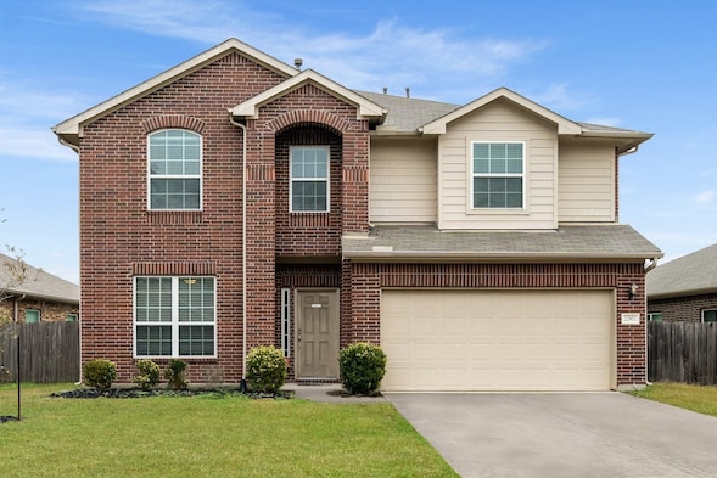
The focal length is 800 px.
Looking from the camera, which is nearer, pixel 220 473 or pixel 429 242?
pixel 220 473

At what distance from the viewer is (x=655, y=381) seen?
2185 centimetres

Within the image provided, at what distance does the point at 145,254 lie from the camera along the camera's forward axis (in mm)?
18883

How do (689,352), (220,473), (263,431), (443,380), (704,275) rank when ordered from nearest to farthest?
(220,473) → (263,431) → (443,380) → (689,352) → (704,275)

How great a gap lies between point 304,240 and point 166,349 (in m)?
4.14

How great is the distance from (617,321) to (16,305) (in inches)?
754

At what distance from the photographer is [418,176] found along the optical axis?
19.4 metres

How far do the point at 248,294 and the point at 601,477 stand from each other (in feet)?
34.5

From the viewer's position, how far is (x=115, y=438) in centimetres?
1134

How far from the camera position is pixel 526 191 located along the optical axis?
18948 millimetres

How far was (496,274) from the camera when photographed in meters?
17.8

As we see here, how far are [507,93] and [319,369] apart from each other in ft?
26.1

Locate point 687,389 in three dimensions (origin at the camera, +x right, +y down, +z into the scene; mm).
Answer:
(7752, 3560, 19028)

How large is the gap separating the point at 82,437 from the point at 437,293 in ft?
28.9

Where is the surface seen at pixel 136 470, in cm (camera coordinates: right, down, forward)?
(-256, 267, 923)

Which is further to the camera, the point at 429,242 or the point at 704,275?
the point at 704,275

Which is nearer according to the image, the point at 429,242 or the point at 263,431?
the point at 263,431

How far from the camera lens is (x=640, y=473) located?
379 inches

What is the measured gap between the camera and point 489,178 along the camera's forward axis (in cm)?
1898

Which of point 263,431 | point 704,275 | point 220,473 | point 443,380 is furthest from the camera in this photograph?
point 704,275

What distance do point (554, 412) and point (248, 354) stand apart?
21.4 ft

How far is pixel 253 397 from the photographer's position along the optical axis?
646 inches

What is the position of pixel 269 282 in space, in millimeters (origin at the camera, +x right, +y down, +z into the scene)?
(-2031, 1001, 18311)
